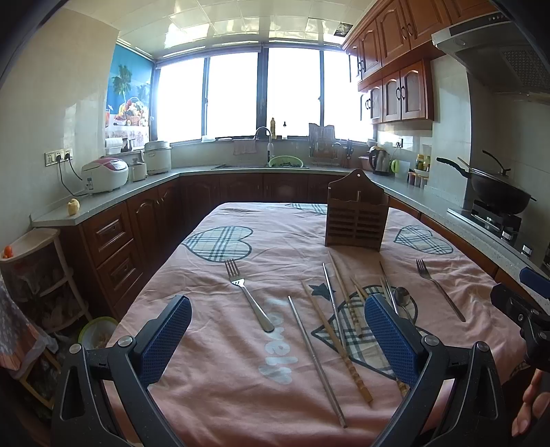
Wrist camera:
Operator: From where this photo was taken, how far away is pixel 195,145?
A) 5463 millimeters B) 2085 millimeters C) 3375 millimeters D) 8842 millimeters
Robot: B
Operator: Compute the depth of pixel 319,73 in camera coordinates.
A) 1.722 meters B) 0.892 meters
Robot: A
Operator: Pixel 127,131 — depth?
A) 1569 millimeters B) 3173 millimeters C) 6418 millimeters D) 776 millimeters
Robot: A
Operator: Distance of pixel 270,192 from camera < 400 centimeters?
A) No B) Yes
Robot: B
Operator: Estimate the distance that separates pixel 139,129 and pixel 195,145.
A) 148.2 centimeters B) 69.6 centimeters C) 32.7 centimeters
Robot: B
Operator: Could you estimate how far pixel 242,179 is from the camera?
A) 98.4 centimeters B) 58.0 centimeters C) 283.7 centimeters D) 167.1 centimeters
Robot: D
